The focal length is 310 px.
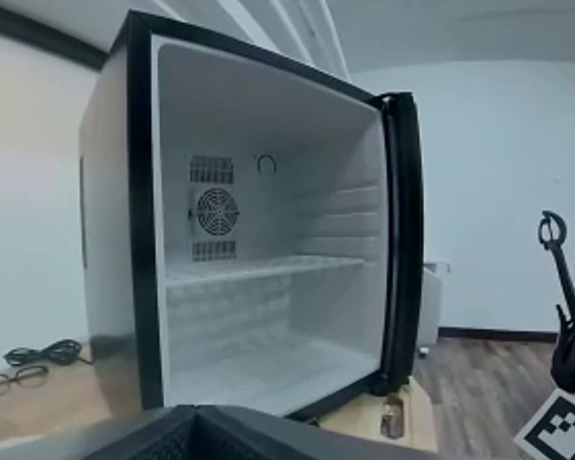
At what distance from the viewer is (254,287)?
0.580m

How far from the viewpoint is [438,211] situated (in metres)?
2.723

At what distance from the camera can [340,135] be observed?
1.784ft

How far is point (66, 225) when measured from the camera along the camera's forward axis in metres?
0.870

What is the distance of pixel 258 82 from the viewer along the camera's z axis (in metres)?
0.360

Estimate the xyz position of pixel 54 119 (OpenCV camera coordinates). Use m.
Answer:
(-0.771, -0.411, 0.838)

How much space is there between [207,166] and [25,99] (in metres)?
0.791

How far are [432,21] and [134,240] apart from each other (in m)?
3.469

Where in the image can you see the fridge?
(273, 268)

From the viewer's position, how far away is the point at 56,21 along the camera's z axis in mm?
756

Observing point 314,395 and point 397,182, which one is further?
point 397,182

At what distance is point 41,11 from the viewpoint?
0.686 m

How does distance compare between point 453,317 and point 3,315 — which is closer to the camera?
point 3,315

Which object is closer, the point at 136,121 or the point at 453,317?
the point at 136,121

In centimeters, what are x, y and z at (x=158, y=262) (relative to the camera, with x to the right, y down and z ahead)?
(-10.7, 2.7, 24.4)

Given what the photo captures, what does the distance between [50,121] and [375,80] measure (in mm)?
2801

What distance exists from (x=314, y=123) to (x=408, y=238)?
0.759 ft

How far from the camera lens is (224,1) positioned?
120.4cm
